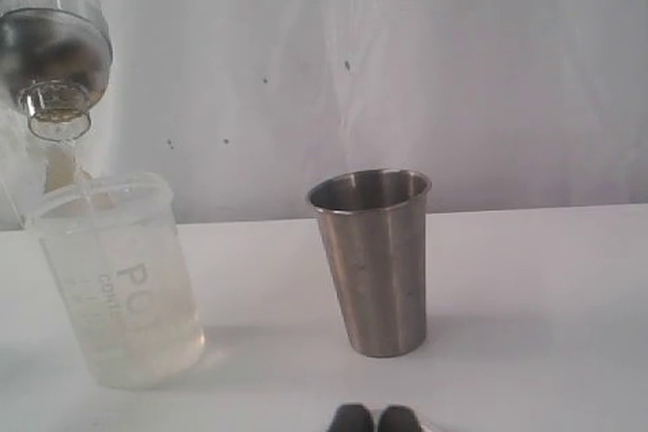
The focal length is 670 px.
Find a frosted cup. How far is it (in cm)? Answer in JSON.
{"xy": [105, 231], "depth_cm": 44.8}
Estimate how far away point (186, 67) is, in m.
0.764
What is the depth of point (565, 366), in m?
0.464
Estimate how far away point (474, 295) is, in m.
0.574
